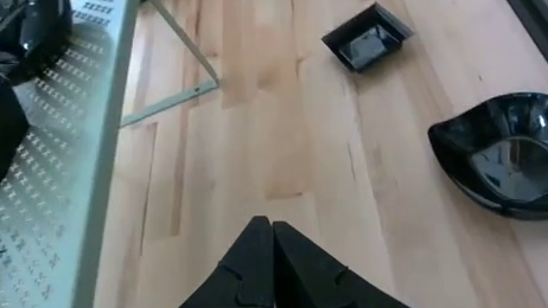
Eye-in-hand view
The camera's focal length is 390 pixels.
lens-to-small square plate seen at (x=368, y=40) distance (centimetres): 36.9
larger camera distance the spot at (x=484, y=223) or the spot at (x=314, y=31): spot at (x=314, y=31)
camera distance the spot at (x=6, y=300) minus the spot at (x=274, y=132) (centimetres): -18.9
